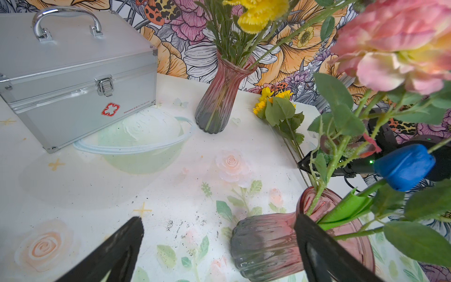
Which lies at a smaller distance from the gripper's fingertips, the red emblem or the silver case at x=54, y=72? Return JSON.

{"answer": "silver case"}

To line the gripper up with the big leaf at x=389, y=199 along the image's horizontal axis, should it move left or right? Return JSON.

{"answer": "right"}

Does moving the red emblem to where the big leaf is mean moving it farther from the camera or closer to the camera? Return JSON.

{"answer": "closer"}

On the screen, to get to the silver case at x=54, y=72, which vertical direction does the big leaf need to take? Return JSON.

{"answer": "up"}

